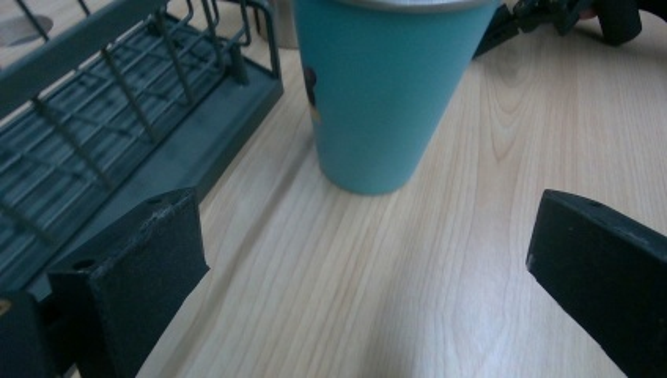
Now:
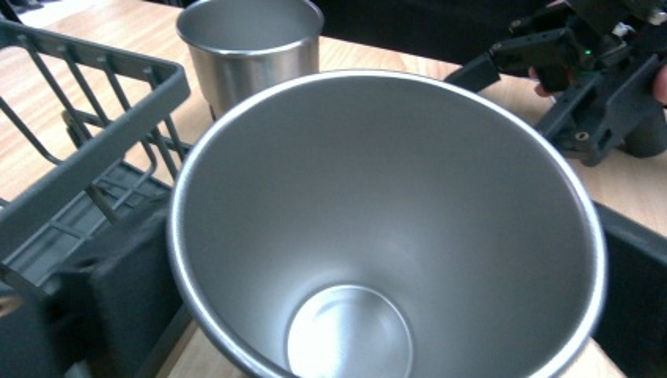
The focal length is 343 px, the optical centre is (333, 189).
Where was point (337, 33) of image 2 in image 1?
out of view
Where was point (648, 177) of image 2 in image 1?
[619, 59]
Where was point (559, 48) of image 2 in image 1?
out of view
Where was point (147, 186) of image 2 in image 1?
[208, 45]
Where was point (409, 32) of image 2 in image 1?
out of view
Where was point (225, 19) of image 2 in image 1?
out of view
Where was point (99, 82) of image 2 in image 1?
out of view
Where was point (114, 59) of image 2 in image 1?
out of view
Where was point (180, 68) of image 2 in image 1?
out of view
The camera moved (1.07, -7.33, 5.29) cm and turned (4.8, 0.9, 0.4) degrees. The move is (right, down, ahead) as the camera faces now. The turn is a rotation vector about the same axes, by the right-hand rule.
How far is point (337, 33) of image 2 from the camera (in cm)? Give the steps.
Same point in image 1: out of view, so can't triangulate
Depth ≈ 119.0 cm
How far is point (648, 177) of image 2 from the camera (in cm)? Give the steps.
Same point in image 1: (619, 59)
Lens distortion: small
Without the rotation = (619, 59) rotated by (-4.8, -0.9, -0.4) degrees = (602, 90)
Disparity in y = 90 - 177 = -87 px
Pixels from centre = 90 - 189 = -99 px
Depth = (focal length * move down - pixels from centre * move ahead) / disparity = (343 * (-7.33) - (-99) * 5.29) / (-87) = (-2514.19 - (-523.71)) / (-87) = -1990.48 / (-87) = 22.9 cm
